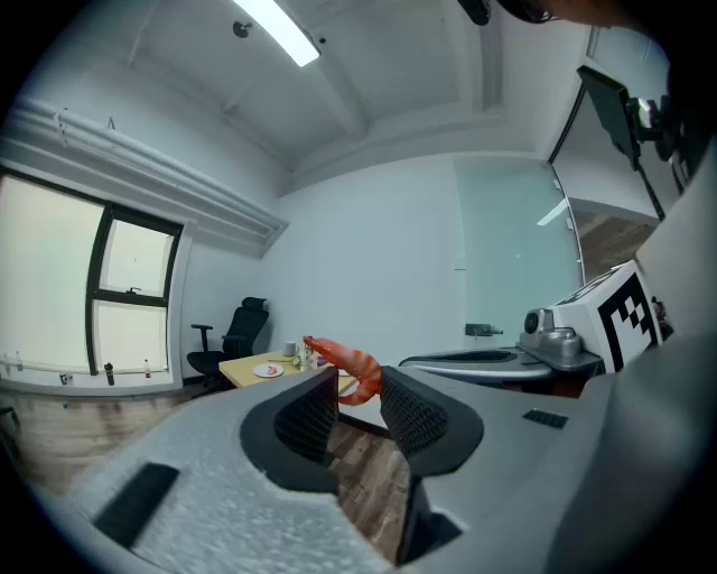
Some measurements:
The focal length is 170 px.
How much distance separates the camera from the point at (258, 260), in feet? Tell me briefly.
Around 7.1 feet.
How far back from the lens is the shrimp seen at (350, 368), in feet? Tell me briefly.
0.3 feet or so.
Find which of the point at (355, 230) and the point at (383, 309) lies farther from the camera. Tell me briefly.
the point at (355, 230)
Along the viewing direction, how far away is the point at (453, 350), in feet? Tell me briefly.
Approximately 3.4 feet.
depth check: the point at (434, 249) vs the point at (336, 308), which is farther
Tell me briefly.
Looks like the point at (336, 308).
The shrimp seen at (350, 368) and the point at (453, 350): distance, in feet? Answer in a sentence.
My estimate is 4.0 feet.
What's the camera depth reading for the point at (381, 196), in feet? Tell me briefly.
4.7 feet.
